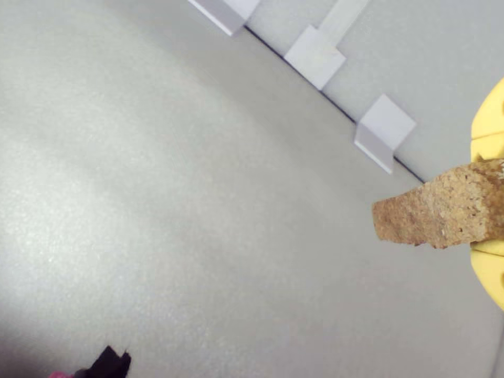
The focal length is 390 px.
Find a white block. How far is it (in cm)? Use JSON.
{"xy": [315, 58], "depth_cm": 58.7}
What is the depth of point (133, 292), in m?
0.35
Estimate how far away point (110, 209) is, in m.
0.37
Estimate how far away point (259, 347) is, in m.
0.39
